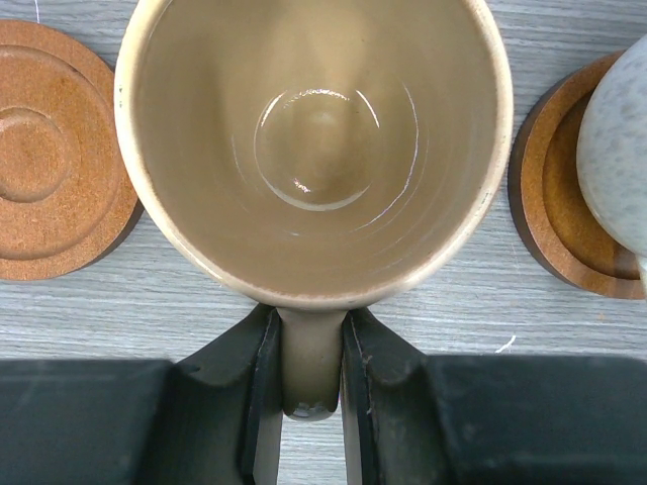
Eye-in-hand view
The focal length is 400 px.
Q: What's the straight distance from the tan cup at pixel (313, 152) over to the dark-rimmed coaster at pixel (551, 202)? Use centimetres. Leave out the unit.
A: 10.8
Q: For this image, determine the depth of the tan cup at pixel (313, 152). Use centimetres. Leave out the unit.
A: 15.4
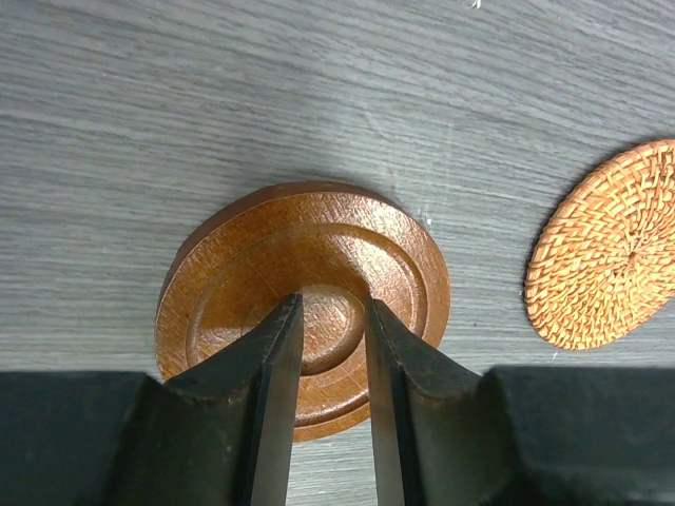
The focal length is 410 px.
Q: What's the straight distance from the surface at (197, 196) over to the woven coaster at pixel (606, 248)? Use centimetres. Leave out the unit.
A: 17.3
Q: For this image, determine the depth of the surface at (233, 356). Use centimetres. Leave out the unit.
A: 8.8
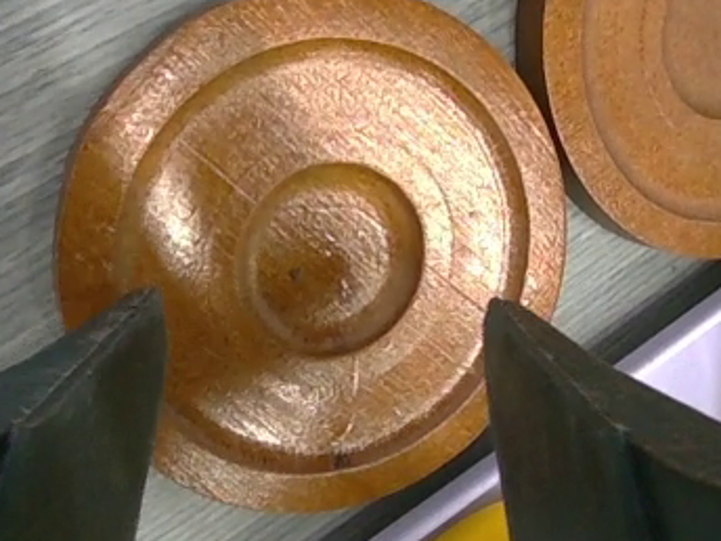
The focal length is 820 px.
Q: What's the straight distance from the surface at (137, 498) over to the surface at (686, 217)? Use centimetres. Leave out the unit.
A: 14.0
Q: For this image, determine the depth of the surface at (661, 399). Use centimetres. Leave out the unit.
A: 9.9
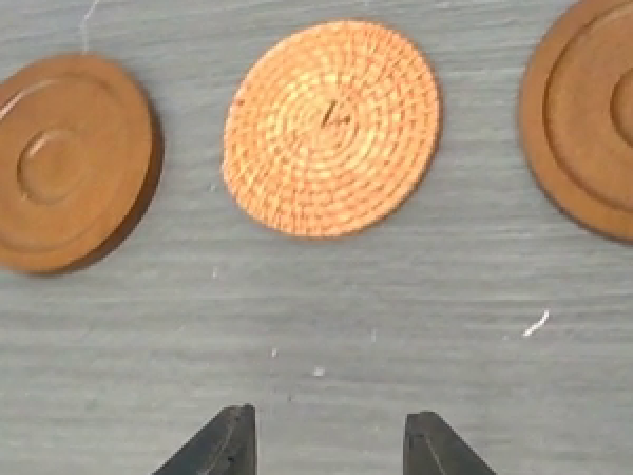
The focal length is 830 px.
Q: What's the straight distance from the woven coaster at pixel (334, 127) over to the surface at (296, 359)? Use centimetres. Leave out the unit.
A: 10.0
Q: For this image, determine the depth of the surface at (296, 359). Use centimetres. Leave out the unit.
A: 33.8
